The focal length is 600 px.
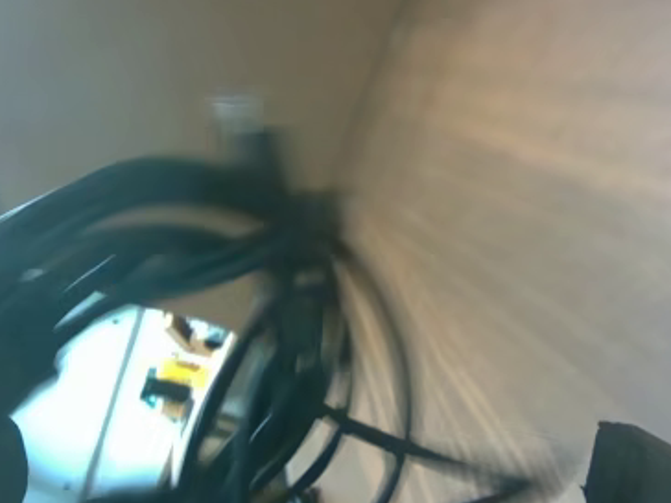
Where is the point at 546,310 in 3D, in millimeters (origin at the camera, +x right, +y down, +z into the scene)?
(114, 32, 327)

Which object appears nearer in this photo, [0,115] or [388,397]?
[388,397]

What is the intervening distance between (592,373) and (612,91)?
0.507 ft

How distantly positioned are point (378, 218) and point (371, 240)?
0.025 metres

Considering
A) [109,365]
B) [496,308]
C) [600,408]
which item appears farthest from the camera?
[109,365]

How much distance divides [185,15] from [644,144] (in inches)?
25.35

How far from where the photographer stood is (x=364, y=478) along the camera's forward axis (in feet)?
1.571

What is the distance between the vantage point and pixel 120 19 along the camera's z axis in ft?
2.491

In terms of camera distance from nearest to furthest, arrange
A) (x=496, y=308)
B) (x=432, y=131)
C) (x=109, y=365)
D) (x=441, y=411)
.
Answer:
(x=496, y=308) < (x=441, y=411) < (x=432, y=131) < (x=109, y=365)

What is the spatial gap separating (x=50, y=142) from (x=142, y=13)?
0.216 meters

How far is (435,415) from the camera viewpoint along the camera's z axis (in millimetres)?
405

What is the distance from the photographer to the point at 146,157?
2.681 ft

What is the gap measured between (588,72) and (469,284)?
0.503ft

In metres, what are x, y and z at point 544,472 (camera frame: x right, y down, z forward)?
(0.100, 0.106, 0.292)

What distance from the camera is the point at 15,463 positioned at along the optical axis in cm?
9.2

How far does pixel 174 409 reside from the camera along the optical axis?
2.251 m

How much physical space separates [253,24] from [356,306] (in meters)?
0.418

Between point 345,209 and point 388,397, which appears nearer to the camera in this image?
point 388,397

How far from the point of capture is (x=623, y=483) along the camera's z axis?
0.091m

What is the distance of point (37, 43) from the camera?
0.758 meters

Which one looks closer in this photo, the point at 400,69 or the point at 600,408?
the point at 600,408

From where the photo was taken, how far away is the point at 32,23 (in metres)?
0.751

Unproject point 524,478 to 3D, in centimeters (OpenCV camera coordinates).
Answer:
(9.4, 11.3, 30.5)
